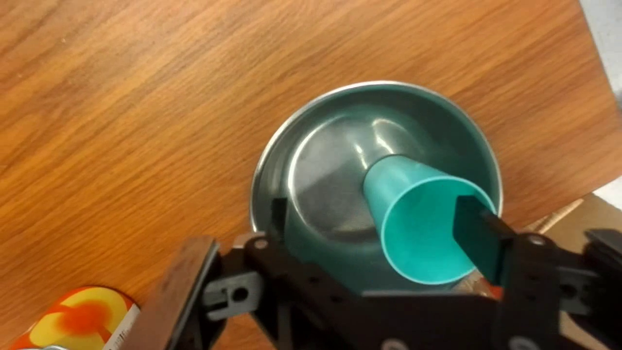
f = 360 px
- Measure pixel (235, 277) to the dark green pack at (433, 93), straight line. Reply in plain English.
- I don't see the dark green pack anywhere in the frame.
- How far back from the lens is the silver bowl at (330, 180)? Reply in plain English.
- In camera coordinates, the silver bowl at (330, 180) has a depth of 22.0 cm.
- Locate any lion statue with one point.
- This photo doesn't show any lion statue.
